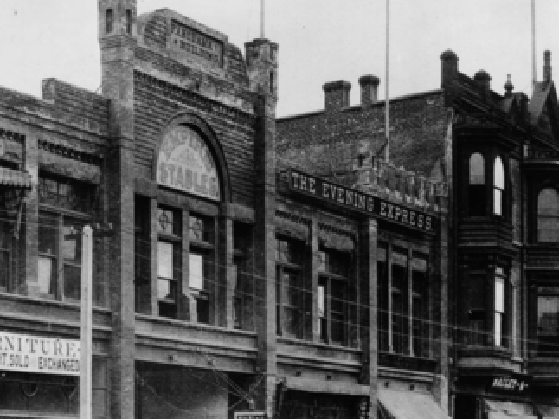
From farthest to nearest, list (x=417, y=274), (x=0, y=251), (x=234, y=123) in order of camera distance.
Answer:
(x=417, y=274)
(x=234, y=123)
(x=0, y=251)

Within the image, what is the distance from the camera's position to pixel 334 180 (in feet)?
137

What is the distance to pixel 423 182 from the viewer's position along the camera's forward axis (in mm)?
46392

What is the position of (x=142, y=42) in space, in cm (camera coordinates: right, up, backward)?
(-321, 392, -3418)

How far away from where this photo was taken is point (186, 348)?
35.1m

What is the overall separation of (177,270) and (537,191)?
67.0ft

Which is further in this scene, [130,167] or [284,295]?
[284,295]

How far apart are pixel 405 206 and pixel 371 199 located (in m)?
2.48

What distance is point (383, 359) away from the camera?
43631 millimetres

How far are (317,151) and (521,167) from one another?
716 cm

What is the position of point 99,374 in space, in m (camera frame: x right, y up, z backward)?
(-4.02, -3.70, -32.40)

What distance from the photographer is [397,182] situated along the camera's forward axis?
45027 millimetres

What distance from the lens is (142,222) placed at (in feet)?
112

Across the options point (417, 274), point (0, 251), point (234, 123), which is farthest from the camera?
point (417, 274)

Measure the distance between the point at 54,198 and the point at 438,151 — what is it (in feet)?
62.7

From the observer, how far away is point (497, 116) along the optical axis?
50861 millimetres

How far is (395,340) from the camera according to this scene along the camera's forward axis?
148 feet

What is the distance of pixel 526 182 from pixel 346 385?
45.0 feet

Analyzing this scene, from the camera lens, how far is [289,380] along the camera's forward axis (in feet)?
128

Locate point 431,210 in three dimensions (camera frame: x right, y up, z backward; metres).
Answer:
(4.80, -0.03, -46.81)

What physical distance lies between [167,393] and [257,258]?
451cm

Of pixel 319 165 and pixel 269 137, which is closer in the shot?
pixel 269 137
